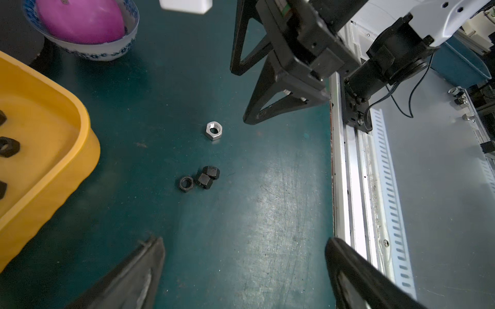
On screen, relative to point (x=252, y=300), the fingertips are higher.
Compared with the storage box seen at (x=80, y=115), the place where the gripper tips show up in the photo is lower.
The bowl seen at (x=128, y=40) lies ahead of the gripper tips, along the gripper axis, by 7.9 inches.
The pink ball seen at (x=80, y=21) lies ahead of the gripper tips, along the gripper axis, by 6.4 inches.
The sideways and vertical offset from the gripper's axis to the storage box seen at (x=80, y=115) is 6.0 inches to the left and 1.7 inches up.
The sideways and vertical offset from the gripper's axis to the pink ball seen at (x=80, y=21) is 7.0 inches to the left and 4.7 inches up.
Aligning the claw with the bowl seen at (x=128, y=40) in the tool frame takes 6.0 inches to the left and 4.2 inches up.
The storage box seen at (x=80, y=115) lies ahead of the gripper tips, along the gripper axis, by 3.7 inches.
